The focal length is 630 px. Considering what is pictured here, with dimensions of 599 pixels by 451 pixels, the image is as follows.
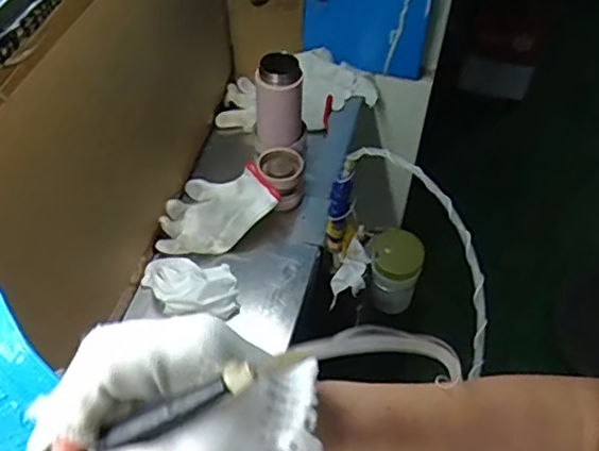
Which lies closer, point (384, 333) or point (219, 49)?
point (384, 333)

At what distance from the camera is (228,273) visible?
824mm

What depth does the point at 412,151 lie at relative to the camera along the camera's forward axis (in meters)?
1.236

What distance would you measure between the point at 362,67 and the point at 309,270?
0.459 m

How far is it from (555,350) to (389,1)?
127.2 cm

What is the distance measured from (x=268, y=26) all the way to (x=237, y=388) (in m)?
0.898

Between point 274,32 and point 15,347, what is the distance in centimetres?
83.4

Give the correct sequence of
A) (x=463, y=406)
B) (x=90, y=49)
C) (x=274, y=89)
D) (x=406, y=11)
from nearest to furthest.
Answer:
(x=463, y=406) < (x=90, y=49) < (x=274, y=89) < (x=406, y=11)

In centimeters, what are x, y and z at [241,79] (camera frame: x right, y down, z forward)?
(-10.2, -25.7, 110.2)

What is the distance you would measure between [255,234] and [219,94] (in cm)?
28.5

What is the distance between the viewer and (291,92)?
2.917ft

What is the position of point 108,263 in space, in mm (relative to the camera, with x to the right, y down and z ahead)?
(-244, 48, 800)

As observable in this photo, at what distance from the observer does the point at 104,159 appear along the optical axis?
2.479 feet

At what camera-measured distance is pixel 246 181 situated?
2.991 ft

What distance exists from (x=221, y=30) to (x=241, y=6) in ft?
0.161

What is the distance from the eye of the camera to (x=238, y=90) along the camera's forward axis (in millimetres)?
1096

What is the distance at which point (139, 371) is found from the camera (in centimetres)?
25.8

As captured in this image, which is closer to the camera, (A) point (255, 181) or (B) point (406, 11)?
(A) point (255, 181)

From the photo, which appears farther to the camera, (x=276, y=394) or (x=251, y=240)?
(x=251, y=240)

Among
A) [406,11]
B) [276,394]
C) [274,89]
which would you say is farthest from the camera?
[406,11]

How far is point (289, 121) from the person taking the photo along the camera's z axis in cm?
91.1

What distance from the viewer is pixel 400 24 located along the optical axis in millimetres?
1024

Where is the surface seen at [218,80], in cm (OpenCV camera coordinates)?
(-13.5, -24.2, 104.2)
